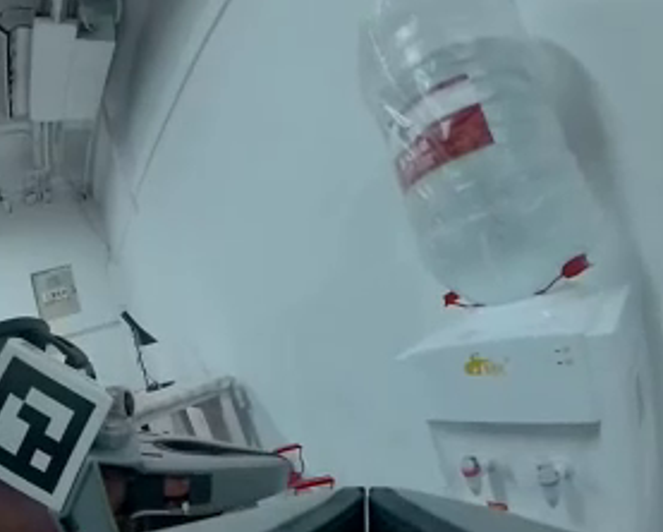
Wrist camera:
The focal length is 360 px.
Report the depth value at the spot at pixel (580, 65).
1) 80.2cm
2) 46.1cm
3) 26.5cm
2
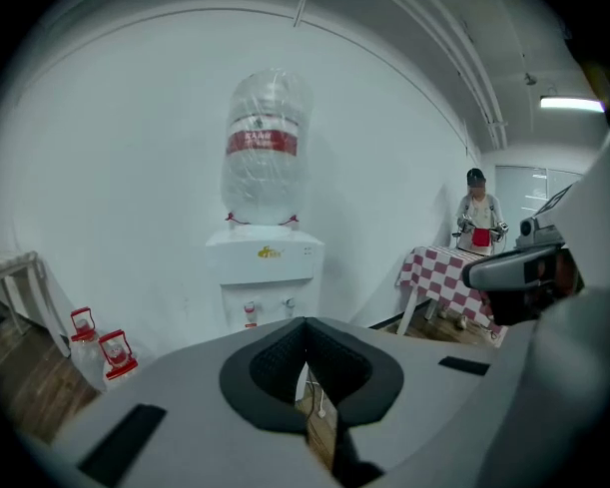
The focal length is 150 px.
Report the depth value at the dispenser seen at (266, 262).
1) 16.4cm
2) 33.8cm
2
